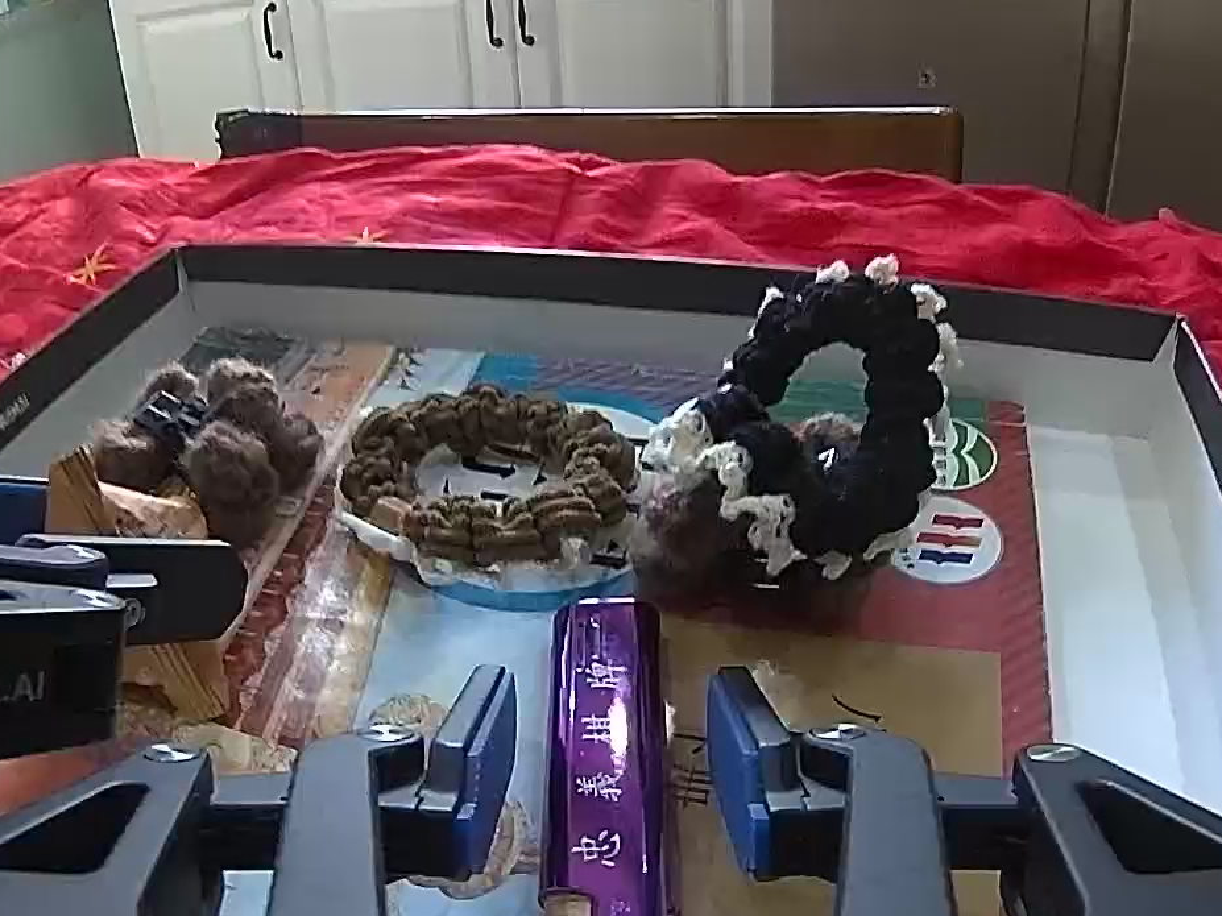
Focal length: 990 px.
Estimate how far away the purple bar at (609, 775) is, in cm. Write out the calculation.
Physical size ≈ 2.0 cm
Opposite edges: (548, 777), (664, 774)
Apparent size = √((664 - 548)² + (777 - 774)²) = 116 px
Distance = focal length · physical size / apparent size = 990 · 2.0 / 116 = 17.1 cm
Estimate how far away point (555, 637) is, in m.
0.194
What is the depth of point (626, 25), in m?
1.517
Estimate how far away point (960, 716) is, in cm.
17.9
